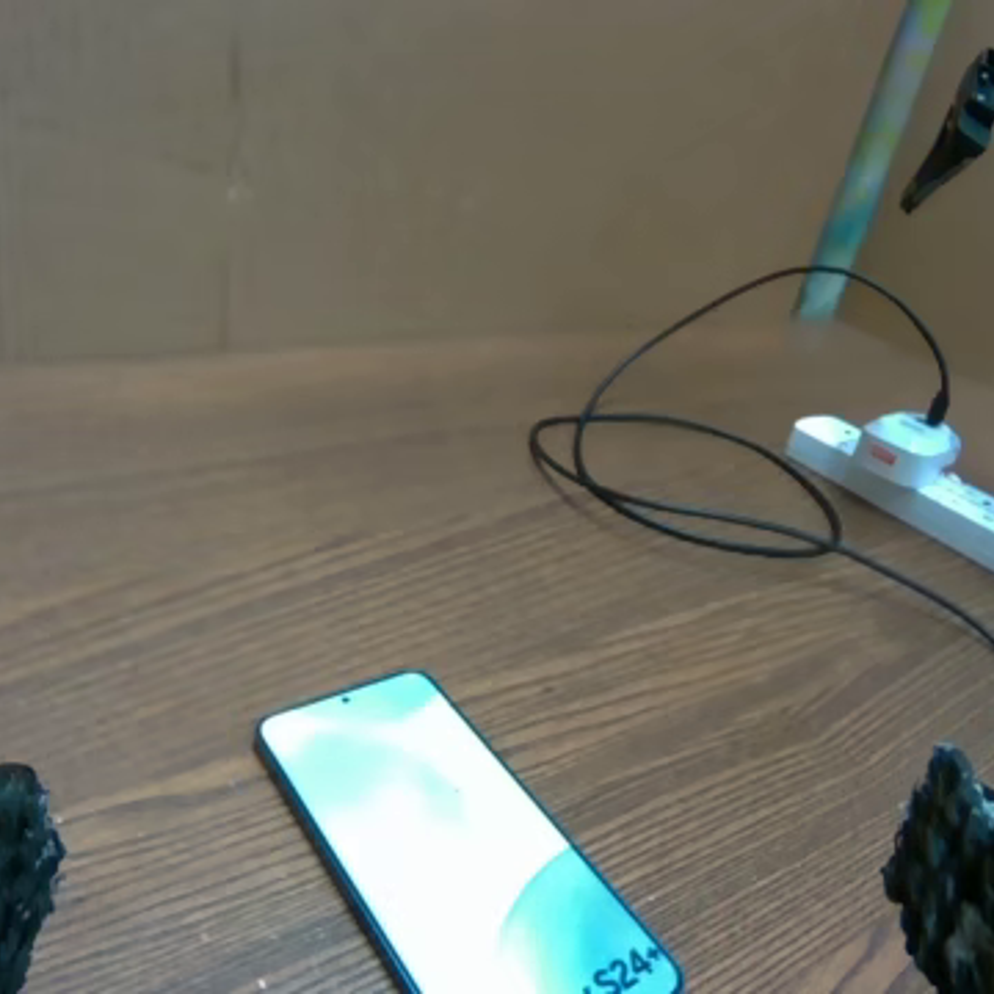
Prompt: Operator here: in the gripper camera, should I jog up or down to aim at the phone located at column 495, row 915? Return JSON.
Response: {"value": "down"}

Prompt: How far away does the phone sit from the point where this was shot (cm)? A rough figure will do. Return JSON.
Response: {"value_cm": 28}

